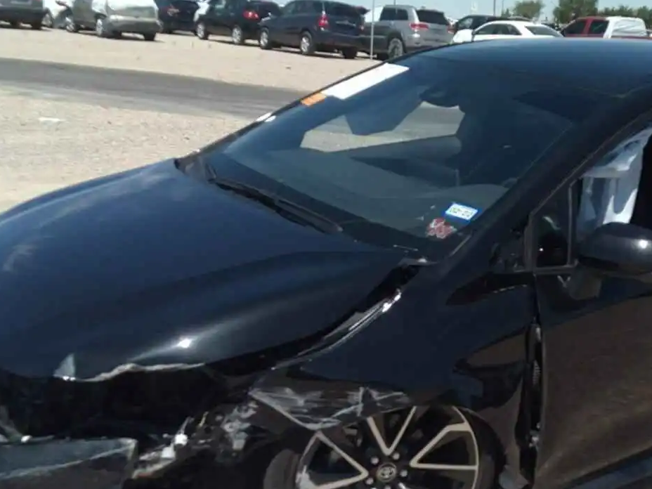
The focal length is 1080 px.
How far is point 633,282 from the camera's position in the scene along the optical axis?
362 centimetres

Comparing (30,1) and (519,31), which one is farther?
(30,1)

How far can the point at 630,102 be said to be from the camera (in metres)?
3.80

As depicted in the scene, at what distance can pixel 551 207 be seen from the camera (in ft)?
11.5

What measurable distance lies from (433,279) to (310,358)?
477mm

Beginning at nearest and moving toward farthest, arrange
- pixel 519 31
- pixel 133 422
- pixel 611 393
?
pixel 133 422
pixel 611 393
pixel 519 31

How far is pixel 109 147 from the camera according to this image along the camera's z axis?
454 inches

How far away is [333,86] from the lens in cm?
490

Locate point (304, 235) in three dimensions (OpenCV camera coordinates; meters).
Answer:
(-0.07, -0.03, 3.57)

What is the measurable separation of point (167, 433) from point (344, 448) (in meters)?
0.55

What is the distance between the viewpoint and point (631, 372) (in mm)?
3654

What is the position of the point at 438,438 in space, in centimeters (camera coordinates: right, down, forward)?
(35, 60, 332)

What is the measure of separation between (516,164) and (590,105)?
389 millimetres

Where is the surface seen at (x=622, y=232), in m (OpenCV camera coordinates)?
(0.94, -0.04, 3.38)

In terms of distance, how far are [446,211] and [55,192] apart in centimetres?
171

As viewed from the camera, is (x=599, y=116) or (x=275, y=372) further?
(x=599, y=116)

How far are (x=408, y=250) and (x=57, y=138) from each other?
938 cm

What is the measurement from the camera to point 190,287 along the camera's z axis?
326cm

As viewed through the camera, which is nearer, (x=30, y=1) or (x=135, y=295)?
(x=135, y=295)

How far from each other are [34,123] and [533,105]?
10.3 meters

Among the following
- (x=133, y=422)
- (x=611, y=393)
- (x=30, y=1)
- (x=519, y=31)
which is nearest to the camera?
(x=133, y=422)

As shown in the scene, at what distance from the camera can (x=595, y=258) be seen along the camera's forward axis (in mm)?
3399

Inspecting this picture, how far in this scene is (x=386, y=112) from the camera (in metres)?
4.48
